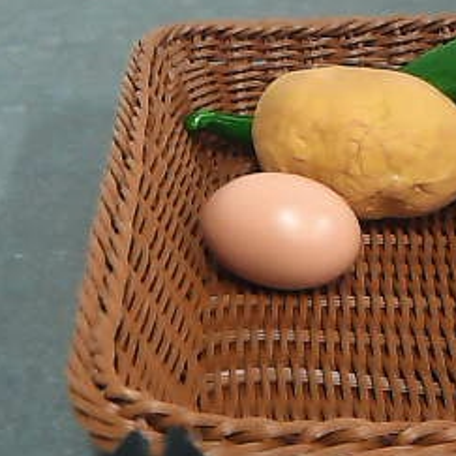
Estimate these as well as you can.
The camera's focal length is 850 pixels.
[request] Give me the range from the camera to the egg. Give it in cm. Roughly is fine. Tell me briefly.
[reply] It's 30 cm away.
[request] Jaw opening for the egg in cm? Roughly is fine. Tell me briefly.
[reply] About 6 cm.
